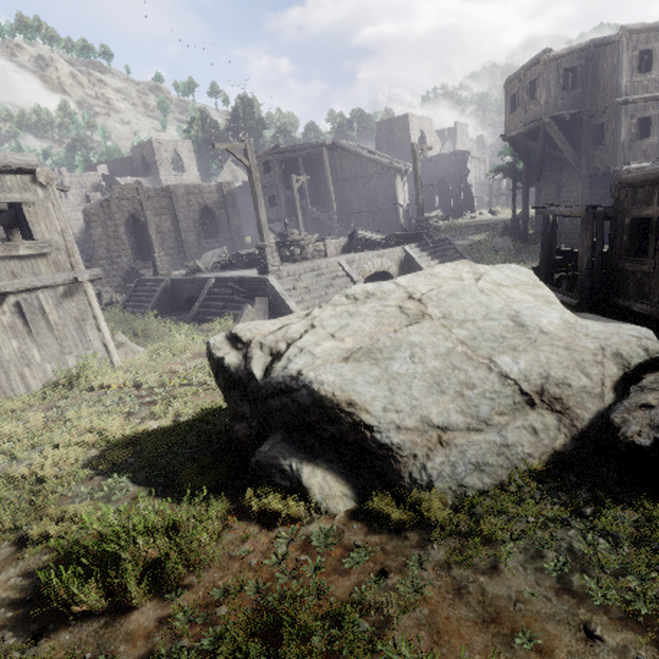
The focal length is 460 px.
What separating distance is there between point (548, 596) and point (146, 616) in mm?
3628

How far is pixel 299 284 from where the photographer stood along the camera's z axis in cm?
1774

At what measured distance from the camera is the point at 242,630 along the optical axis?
3802mm

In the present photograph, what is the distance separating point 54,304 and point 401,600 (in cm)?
1226

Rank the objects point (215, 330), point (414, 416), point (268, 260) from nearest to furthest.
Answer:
point (414, 416)
point (215, 330)
point (268, 260)

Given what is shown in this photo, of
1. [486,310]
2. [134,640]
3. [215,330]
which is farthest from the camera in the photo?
[215,330]

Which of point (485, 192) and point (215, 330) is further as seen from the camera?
point (485, 192)

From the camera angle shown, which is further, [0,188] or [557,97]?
[557,97]

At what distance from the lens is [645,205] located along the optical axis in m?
10.3

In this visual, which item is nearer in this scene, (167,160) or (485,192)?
(167,160)

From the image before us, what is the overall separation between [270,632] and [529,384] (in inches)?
165

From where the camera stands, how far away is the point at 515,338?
6485 mm

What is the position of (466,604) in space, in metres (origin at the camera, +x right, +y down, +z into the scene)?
(1.18, 2.36, 3.68)

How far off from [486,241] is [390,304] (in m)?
28.1

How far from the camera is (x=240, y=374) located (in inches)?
254

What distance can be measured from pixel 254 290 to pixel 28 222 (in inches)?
290

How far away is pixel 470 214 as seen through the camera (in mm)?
51116

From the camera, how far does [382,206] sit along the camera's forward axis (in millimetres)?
40886

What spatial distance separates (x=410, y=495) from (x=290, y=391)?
190 cm

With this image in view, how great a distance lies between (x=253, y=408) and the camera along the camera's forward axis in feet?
21.0

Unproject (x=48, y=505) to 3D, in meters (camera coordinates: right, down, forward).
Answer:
(-3.91, 2.48, 6.55)

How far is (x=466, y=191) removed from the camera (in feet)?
176

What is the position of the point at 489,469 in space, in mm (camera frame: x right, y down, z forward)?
(1925, 1679, 5273)
